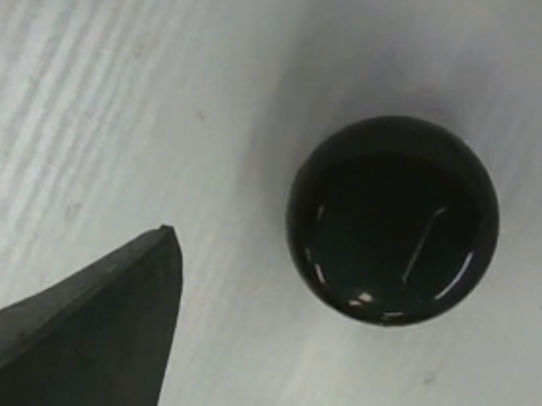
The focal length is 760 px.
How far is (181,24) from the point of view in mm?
176

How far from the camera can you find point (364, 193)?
6.43 inches

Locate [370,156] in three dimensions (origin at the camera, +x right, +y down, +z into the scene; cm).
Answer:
(2.2, -1.0, 16.3)

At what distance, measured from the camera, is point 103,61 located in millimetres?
179

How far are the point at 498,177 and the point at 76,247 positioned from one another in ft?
0.34

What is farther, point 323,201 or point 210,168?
point 210,168

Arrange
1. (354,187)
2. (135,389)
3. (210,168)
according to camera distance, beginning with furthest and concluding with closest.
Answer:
(210,168), (354,187), (135,389)

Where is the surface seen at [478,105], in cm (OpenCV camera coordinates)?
(5.0, -2.3, 17.6)

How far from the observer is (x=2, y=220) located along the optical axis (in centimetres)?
19.3

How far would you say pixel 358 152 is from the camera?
0.16 meters

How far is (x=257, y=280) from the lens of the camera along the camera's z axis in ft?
0.63

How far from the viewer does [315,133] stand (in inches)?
7.12

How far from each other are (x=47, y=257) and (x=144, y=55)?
55 millimetres

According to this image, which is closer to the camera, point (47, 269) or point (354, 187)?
point (354, 187)

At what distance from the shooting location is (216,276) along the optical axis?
19.4cm

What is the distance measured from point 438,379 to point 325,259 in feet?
0.18

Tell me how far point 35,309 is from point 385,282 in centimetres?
8.3

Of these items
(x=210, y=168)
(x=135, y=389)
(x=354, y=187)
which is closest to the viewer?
(x=135, y=389)

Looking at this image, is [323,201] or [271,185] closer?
[323,201]

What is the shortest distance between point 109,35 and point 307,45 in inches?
1.77

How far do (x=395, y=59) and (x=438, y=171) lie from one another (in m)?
0.03

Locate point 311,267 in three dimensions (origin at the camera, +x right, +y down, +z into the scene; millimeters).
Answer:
(9, 14, 169)

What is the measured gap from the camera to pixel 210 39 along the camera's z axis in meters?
0.18
